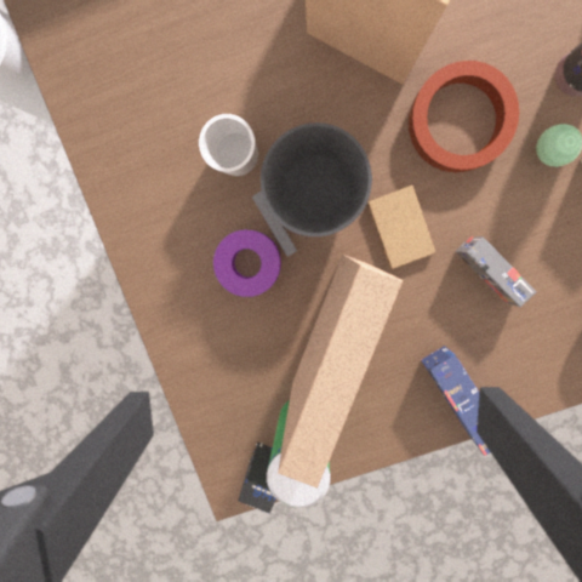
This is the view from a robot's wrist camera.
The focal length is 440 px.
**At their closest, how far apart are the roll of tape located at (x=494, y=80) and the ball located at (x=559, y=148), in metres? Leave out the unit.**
0.027

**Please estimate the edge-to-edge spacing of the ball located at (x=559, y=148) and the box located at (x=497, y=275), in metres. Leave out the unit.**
0.098

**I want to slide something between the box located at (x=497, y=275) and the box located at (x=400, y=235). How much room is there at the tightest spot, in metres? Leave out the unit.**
0.023

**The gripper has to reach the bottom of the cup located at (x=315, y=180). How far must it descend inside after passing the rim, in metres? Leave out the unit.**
0.072

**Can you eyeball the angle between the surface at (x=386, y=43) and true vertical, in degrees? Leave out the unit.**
0

